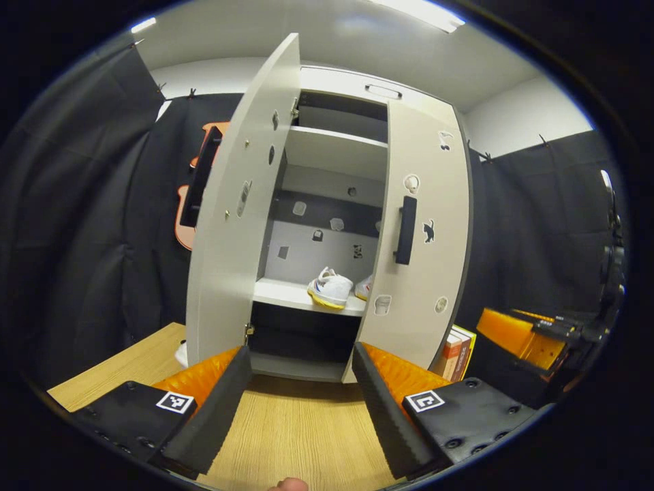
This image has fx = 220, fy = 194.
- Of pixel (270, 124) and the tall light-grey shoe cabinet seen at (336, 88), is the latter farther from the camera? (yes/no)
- yes
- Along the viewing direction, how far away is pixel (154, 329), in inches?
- 27.2 inches
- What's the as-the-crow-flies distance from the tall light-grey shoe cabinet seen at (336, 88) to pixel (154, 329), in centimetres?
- 125.3 centimetres
